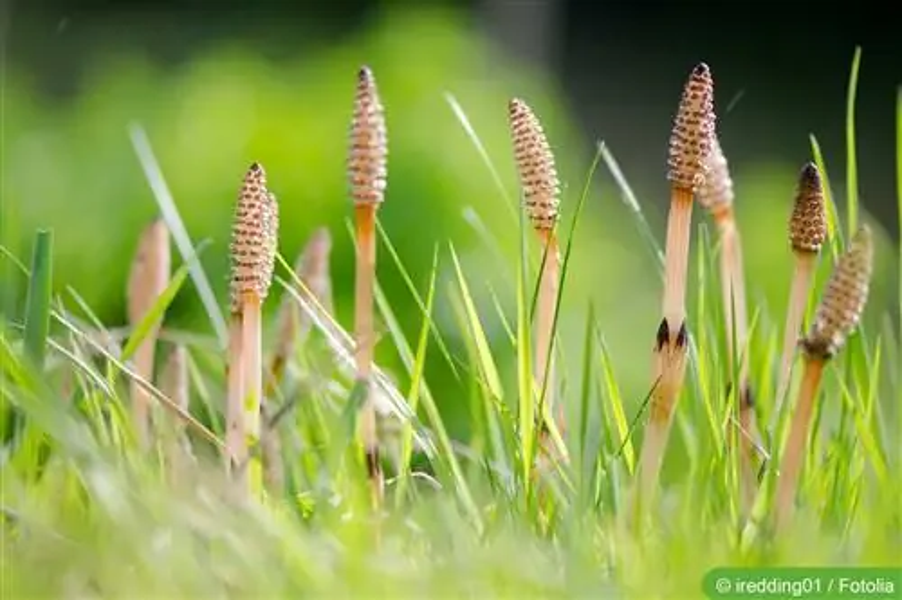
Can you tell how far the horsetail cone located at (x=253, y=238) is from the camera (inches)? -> Approximately 25 inches
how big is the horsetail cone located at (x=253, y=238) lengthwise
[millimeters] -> Approximately 35 millimeters
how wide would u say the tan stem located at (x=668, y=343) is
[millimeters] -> Approximately 7 millimeters
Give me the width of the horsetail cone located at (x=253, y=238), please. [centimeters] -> Approximately 1 centimeter
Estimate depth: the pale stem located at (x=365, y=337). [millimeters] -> Approximately 646 millimeters
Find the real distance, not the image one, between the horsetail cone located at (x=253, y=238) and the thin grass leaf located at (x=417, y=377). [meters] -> Approximately 0.07 meters
